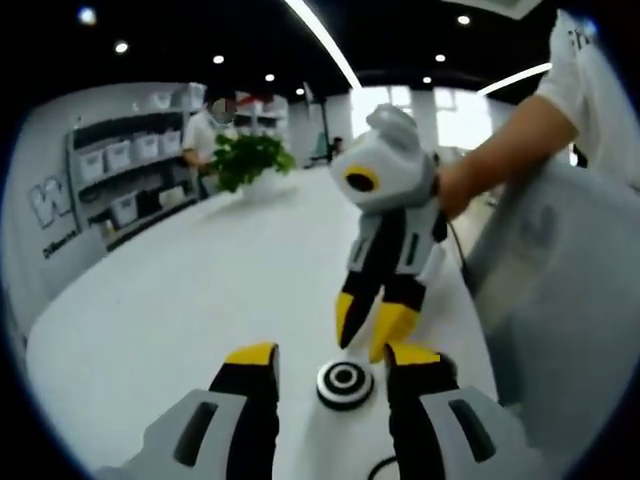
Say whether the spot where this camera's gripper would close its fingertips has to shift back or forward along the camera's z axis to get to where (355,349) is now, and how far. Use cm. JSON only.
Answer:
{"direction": "forward", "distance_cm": 6.4}

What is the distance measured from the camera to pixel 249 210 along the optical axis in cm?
70.0

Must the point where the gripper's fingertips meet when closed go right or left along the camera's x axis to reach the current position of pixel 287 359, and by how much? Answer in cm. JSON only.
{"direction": "left", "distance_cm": 4.1}

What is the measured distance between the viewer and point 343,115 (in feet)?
14.50

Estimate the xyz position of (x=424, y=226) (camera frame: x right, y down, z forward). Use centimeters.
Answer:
(7.3, -1.5, 14.9)

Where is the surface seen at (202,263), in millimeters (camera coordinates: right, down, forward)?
(-252, 33, 375)

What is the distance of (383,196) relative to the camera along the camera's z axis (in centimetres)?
16.3

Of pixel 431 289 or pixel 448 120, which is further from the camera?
pixel 448 120

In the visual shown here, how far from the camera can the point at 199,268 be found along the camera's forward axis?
356 mm

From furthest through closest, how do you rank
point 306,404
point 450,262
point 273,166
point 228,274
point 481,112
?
point 481,112 > point 273,166 > point 228,274 > point 450,262 > point 306,404

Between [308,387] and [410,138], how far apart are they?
212 millimetres

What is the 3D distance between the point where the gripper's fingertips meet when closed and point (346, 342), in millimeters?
60

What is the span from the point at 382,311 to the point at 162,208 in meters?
2.47

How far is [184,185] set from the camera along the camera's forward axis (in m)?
2.26

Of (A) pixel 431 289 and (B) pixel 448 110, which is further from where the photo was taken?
(B) pixel 448 110

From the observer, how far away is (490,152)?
18.0 centimetres

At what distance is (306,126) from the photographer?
14.752 ft

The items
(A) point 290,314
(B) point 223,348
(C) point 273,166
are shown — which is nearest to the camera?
(B) point 223,348

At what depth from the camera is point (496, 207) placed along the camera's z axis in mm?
220

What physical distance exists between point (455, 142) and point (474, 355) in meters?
5.26

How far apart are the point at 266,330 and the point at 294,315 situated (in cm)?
3.6

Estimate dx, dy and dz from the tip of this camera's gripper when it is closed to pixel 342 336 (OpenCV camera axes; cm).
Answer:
(0.9, 1.7, 5.3)

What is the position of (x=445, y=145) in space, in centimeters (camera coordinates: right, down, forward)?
(269.5, -232.5, 394.7)

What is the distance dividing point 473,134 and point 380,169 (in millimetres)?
5435

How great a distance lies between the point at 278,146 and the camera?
27.97 inches

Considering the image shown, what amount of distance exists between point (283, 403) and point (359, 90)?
5.56m

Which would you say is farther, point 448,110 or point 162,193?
point 448,110
